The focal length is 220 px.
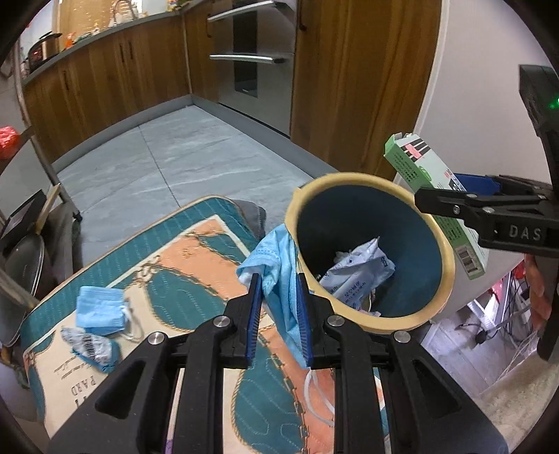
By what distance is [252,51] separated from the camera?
0.601 metres

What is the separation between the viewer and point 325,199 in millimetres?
336

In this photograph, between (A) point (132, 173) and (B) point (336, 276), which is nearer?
(B) point (336, 276)

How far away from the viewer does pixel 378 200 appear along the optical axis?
1.144 feet

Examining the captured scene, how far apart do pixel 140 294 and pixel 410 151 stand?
0.326m

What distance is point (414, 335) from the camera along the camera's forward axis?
401 mm

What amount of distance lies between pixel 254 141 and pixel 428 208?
3.002 feet

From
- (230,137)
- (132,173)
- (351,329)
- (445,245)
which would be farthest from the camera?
(230,137)

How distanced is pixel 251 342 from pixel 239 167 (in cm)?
78.2

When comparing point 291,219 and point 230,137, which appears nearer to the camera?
point 291,219

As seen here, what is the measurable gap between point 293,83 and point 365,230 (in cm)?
50.3

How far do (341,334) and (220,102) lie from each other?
1.223 meters

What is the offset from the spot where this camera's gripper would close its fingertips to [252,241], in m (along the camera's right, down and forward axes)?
(-0.032, -0.018, 0.154)

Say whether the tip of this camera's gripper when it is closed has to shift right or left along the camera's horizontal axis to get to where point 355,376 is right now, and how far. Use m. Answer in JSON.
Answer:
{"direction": "right", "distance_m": 0.022}

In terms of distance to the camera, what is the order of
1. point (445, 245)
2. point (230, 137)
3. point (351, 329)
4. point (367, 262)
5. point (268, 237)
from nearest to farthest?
point (351, 329)
point (268, 237)
point (445, 245)
point (367, 262)
point (230, 137)

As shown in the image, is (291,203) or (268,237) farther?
(291,203)

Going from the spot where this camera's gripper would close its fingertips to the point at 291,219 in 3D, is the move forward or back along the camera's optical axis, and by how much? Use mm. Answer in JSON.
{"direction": "forward", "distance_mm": 139}

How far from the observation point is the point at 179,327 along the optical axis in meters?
0.209

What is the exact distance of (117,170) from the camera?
2.645 ft

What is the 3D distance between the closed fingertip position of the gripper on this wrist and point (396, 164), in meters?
0.121

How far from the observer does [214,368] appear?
5.1 cm

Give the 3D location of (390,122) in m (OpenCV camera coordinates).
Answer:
(0.262, -0.246, 0.402)

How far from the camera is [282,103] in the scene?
0.655 m

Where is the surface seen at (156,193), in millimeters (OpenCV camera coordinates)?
(-439, -129, 690)

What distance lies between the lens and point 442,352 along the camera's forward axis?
0.360m

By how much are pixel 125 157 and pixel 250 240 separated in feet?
3.418

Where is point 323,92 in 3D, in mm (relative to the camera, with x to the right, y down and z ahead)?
(129, -380, 501)
